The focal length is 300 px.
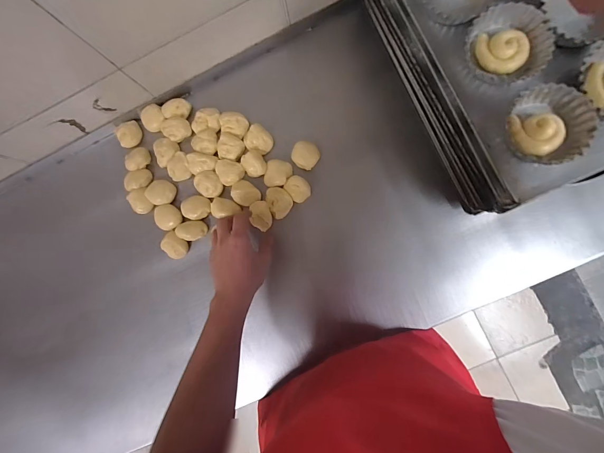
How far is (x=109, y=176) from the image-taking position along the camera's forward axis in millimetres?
849

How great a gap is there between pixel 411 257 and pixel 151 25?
1.948ft

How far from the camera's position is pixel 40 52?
44.0 cm

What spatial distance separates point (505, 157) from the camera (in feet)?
1.273

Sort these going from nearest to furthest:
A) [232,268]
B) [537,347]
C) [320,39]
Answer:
[232,268]
[320,39]
[537,347]

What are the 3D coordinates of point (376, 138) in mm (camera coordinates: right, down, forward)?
(147, -172, 592)

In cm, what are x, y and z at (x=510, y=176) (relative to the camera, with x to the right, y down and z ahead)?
(26.6, -6.4, 38.5)

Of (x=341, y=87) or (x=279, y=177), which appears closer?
(x=279, y=177)

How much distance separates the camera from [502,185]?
38.5cm

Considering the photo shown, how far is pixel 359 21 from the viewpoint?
578 millimetres

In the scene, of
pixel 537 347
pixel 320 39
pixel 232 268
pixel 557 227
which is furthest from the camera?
pixel 537 347

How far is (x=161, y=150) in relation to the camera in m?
0.588

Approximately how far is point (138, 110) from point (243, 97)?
0.215 meters

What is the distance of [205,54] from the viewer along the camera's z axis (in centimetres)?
56.9

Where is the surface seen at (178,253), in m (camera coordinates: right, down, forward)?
(-0.245, 0.054, 0.599)

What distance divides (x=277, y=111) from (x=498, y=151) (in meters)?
0.412

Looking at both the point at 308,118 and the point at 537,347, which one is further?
the point at 537,347

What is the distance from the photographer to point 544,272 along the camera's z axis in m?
0.523

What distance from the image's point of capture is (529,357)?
1.297m

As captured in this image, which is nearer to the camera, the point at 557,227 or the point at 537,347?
the point at 557,227

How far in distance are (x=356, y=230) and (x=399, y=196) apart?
0.334ft

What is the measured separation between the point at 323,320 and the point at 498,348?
114.6 cm

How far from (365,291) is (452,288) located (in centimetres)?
15.2
